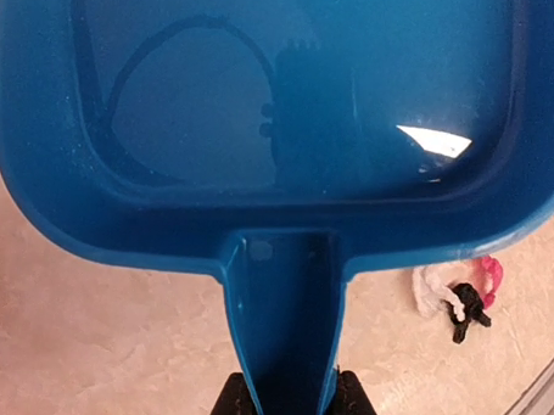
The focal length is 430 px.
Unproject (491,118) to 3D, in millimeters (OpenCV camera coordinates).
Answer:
(46, -19, 84)

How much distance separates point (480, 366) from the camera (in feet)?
1.126

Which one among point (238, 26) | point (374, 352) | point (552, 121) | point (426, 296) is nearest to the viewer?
point (552, 121)

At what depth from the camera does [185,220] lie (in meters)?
0.084

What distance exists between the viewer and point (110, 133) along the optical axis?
0.092 metres

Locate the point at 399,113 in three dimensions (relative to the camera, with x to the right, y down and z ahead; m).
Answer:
(0.026, -0.020, 0.088)

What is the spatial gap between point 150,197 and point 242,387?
46mm

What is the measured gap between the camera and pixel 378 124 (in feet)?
0.292

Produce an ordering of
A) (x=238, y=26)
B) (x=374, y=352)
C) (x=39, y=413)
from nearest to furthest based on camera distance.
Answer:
(x=238, y=26) → (x=39, y=413) → (x=374, y=352)

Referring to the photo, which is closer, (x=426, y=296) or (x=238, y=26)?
(x=238, y=26)

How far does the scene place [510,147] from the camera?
3.15 inches

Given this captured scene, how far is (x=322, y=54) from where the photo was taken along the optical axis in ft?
0.290

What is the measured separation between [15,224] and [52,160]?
23.0 cm

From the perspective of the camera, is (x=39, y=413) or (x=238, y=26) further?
(x=39, y=413)

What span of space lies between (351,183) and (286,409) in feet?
0.161

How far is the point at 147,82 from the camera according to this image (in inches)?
3.59

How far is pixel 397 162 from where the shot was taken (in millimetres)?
89

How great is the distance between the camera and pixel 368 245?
0.228ft

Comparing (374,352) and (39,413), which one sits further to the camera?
(374,352)

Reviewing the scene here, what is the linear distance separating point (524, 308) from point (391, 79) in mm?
399

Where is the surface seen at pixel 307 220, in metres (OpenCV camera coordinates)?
(0.006, 0.003, 0.081)

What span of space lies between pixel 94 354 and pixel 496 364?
0.340 m

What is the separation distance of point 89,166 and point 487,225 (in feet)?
0.269
